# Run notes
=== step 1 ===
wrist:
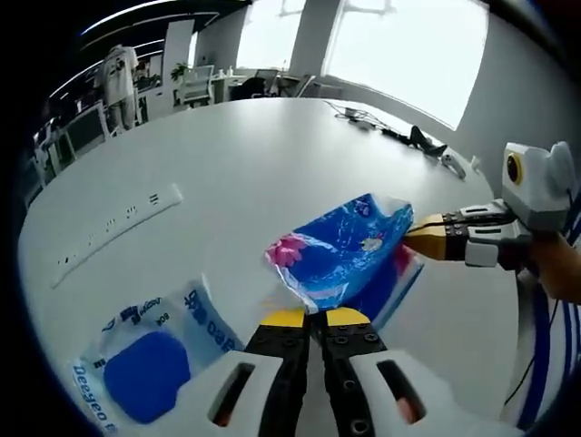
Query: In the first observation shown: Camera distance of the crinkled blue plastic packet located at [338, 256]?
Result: 14 centimetres
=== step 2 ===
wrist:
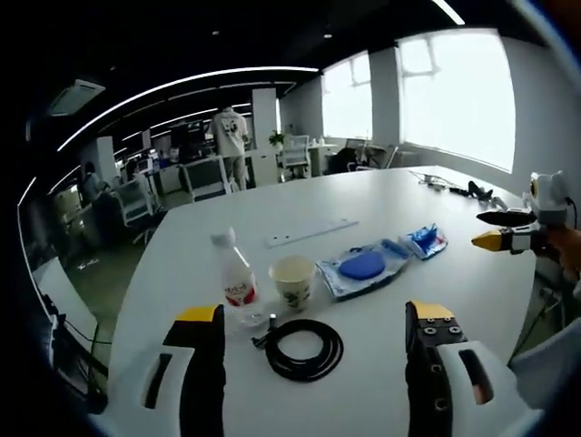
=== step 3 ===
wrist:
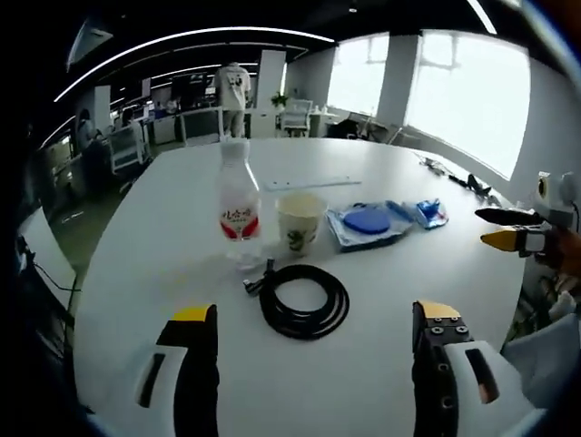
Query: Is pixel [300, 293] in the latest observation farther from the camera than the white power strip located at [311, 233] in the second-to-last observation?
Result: No
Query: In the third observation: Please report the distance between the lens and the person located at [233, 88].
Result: 182 centimetres
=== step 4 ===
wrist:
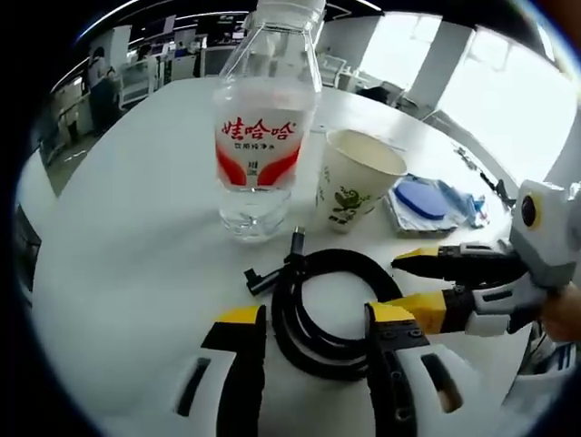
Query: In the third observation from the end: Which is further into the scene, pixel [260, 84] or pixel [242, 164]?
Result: Pixel [260, 84]
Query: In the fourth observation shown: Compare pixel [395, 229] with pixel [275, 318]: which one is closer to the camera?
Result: Pixel [275, 318]
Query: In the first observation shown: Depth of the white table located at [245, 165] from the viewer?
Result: 31 centimetres
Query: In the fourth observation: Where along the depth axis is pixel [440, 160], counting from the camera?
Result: 51 centimetres
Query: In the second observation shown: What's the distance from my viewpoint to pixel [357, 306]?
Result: 32 centimetres
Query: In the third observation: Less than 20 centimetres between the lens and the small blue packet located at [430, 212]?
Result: No
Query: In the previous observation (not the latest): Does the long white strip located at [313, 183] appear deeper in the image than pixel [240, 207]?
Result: Yes
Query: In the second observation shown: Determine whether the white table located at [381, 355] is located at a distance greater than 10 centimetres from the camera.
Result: Yes
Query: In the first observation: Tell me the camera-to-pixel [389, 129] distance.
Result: 70 centimetres
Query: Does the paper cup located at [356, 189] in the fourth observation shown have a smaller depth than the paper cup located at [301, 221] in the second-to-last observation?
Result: Yes
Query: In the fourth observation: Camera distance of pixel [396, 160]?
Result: 16 centimetres
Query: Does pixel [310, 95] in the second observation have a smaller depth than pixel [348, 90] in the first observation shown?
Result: No
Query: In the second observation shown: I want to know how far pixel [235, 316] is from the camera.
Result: 30 centimetres
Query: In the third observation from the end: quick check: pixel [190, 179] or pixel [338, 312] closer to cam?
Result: Pixel [338, 312]
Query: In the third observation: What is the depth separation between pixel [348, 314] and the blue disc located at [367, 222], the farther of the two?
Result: 15 centimetres
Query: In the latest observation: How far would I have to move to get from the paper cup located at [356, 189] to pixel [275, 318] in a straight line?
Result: 11 centimetres
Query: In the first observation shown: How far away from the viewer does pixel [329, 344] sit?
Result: 7 centimetres
